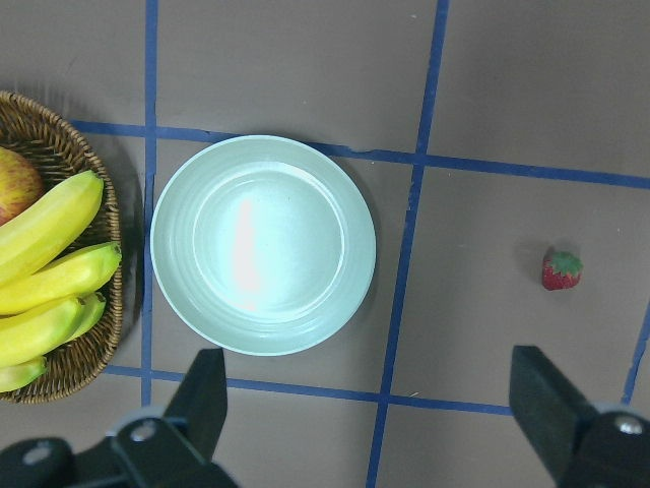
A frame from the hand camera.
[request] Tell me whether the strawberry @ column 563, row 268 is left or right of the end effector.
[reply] right
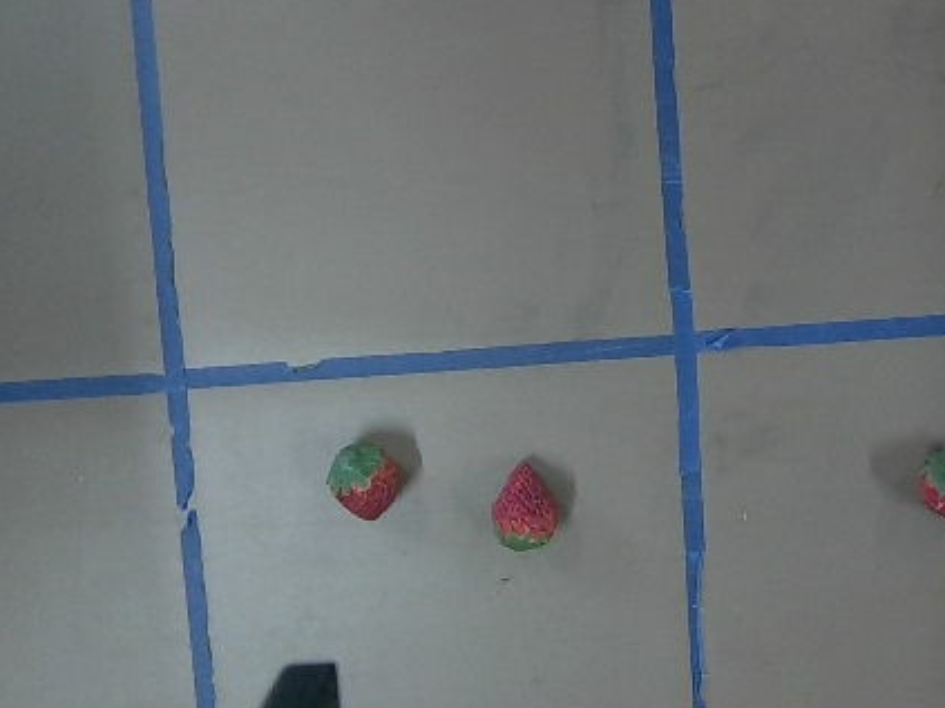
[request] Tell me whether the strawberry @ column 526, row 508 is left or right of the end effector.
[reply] left
